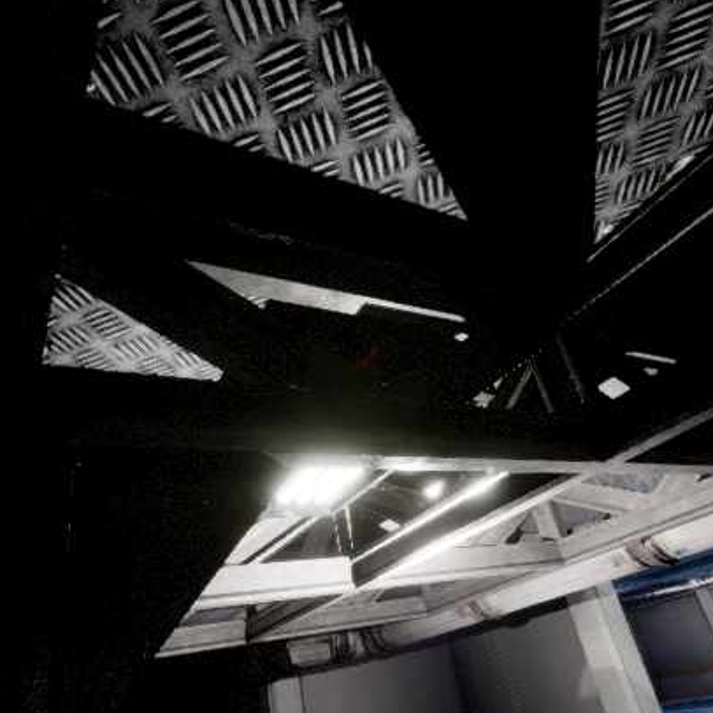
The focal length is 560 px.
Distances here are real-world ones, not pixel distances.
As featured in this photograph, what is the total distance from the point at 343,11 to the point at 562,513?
7864 mm

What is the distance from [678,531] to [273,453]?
12.1ft

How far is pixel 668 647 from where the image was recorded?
2283 centimetres

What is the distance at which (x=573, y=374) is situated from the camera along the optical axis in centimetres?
230

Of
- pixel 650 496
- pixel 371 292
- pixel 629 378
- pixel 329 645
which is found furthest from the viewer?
pixel 329 645

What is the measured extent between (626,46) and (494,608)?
5161 millimetres

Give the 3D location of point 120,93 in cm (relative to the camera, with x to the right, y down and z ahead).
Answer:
(-58, -65, 143)

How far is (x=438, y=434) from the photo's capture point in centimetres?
184

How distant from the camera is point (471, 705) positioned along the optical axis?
31.7 feet

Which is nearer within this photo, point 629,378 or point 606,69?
point 606,69

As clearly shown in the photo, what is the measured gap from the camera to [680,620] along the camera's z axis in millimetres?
22553

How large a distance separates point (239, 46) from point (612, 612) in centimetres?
841

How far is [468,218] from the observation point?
203 centimetres

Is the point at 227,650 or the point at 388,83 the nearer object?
the point at 388,83

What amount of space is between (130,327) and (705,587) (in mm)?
26164

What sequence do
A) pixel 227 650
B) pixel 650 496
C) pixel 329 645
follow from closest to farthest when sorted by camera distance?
pixel 650 496 → pixel 329 645 → pixel 227 650

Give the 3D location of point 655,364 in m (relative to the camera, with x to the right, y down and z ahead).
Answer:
(1.58, 0.05, 2.92)

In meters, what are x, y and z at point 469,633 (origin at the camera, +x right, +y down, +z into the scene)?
(2.04, 4.97, 9.92)

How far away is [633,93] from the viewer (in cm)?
170

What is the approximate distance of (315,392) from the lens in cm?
163

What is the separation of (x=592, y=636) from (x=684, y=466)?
632 cm

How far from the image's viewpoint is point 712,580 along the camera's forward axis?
1957 cm

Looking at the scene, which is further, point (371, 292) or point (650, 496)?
point (650, 496)
